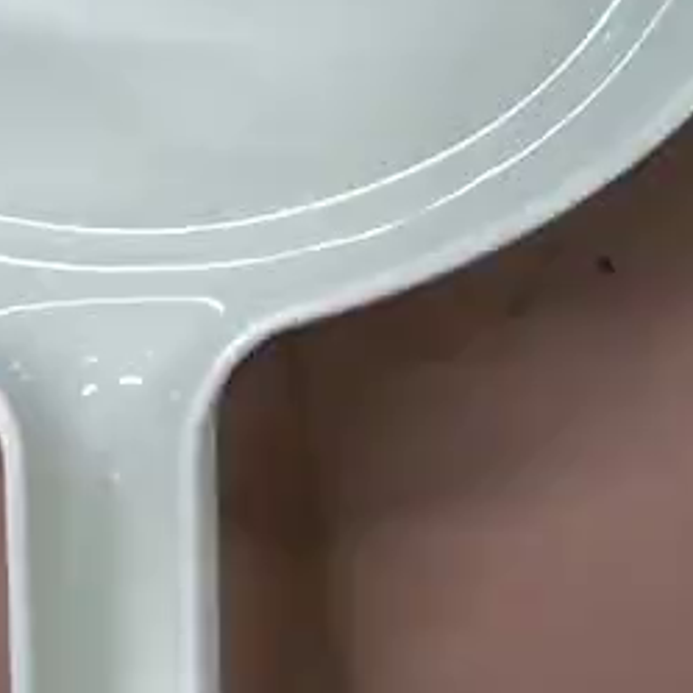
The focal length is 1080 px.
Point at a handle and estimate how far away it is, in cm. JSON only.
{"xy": [109, 385], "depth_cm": 16.1}
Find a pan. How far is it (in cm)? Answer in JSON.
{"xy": [65, 65], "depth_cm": 21.2}
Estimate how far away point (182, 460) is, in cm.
15.5
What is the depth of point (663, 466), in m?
0.200
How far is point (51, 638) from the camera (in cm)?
15.2
